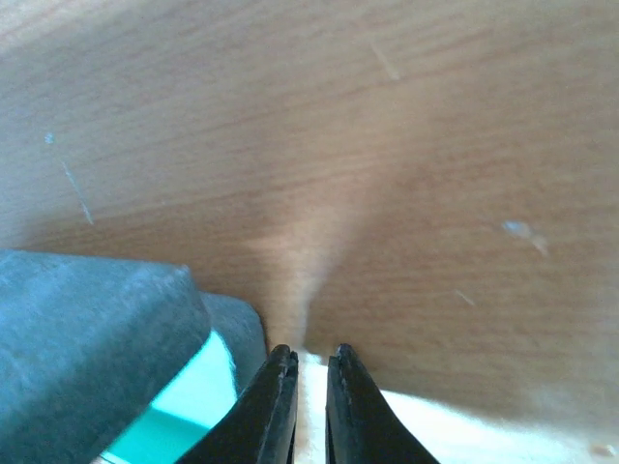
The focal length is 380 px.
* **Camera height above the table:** 8 centimeters.
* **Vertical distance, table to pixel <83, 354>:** 5 centimeters.
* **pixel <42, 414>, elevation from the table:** 6 centimeters.
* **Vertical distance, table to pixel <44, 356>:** 5 centimeters.
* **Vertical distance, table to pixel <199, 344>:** 3 centimeters.
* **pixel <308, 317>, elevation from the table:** 0 centimeters.
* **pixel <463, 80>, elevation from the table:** 0 centimeters.
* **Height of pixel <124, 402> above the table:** 5 centimeters.
